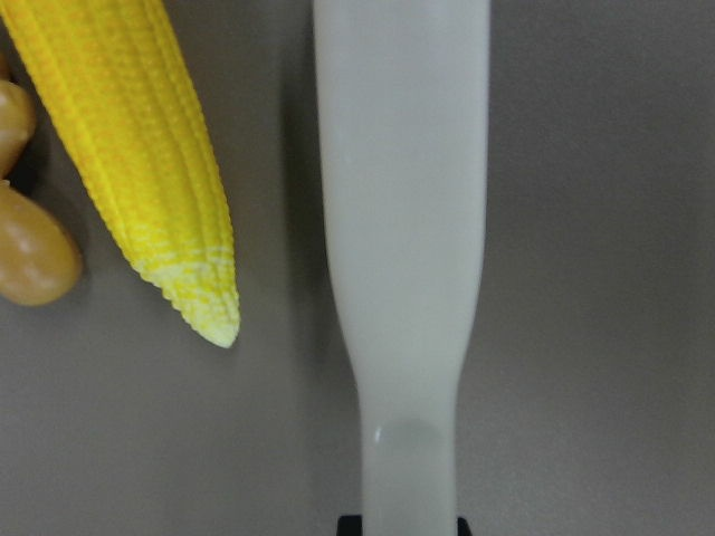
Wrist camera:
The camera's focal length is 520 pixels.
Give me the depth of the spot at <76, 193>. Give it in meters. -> The spot at <76, 193> sits about 0.214 meters away.
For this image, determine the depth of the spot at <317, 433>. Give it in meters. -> 0.223 meters or so.
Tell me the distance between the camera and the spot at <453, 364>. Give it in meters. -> Depth: 0.128 meters.
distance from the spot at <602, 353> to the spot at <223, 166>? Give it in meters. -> That's roughly 0.167 meters.
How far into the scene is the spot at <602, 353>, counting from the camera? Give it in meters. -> Around 0.204 meters.
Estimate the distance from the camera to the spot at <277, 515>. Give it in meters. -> Roughly 0.233 meters from the viewpoint.
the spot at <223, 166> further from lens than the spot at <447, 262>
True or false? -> True
